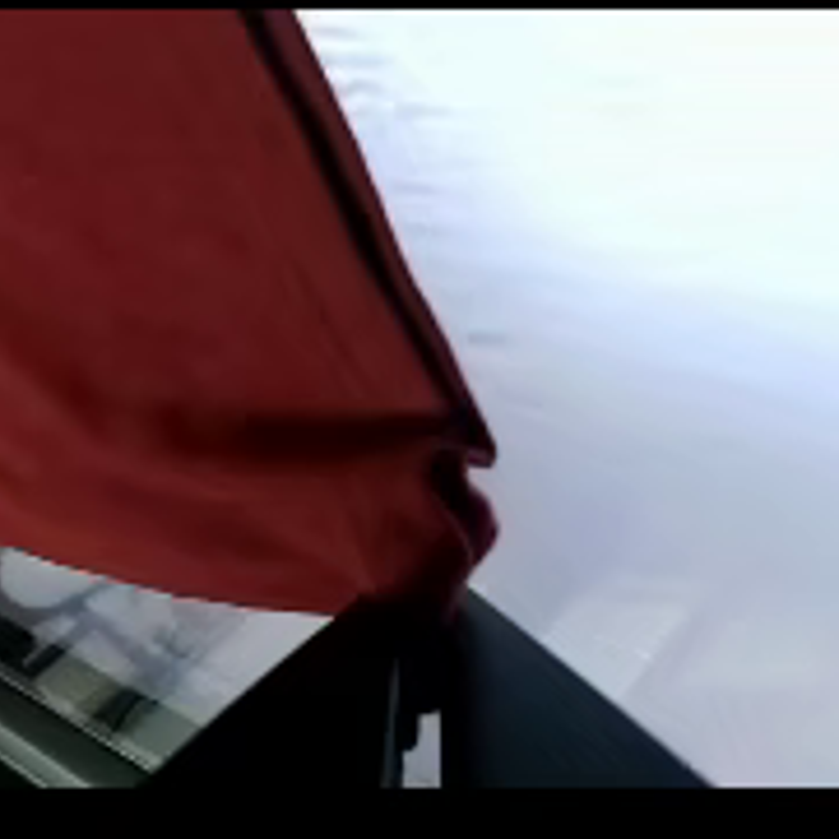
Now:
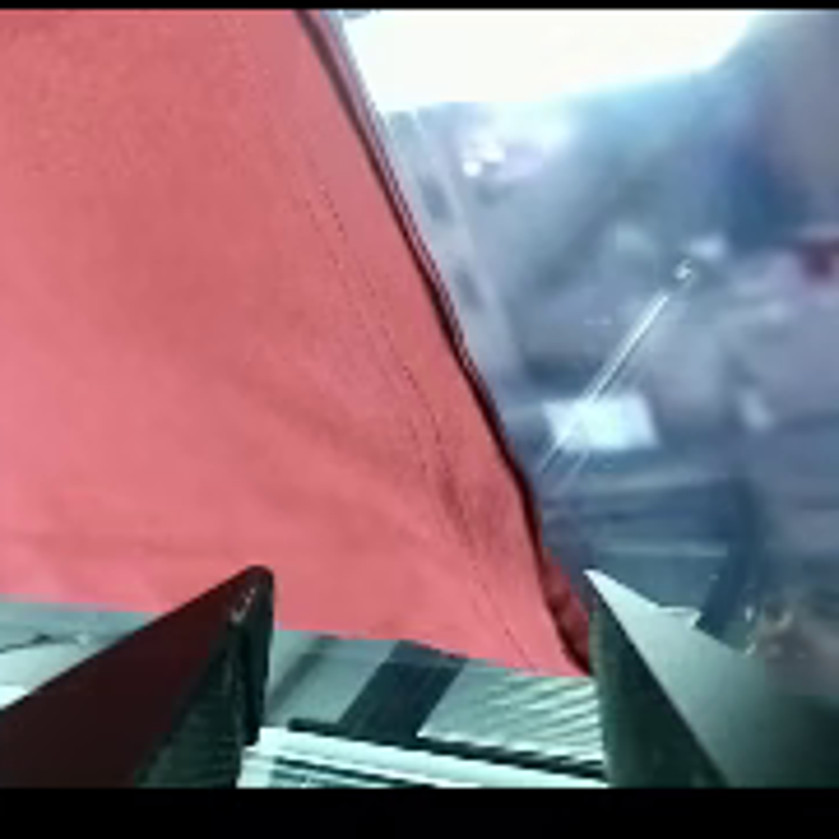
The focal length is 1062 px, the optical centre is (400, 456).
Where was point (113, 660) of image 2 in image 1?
on the gripper
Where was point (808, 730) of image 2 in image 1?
on the gripper
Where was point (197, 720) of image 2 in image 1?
on the gripper
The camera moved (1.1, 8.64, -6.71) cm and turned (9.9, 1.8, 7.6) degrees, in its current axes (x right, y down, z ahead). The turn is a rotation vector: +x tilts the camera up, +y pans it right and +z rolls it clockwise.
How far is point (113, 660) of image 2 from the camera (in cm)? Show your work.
In image 1: it moves with the camera, so can't triangulate
Estimated depth ≈ 15.2 cm
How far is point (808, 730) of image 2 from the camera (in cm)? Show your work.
In image 1: it moves with the camera, so can't triangulate
Estimated depth ≈ 13.3 cm
